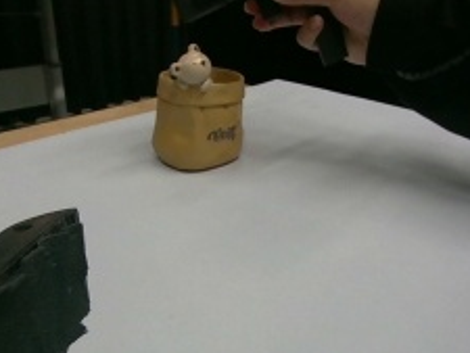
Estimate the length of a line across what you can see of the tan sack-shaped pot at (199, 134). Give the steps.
Real size ≈ 7.3 cm
Edges: (198, 86), (198, 170)
Apparent size = 170 − 86 = 84 px
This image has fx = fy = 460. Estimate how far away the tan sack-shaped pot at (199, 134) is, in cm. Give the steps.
Distance from the camera = focal length × real size ÷ apparent size = 460 × 7.3 ÷ 84 = 40.0 cm
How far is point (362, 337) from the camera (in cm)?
24.2
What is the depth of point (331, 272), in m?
0.29
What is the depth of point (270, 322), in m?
0.25
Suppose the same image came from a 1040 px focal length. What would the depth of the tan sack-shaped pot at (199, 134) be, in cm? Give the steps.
Distance from the camera = focal length × real size ÷ apparent size = 1040 × 7.3 ÷ 84 = 90.4 cm
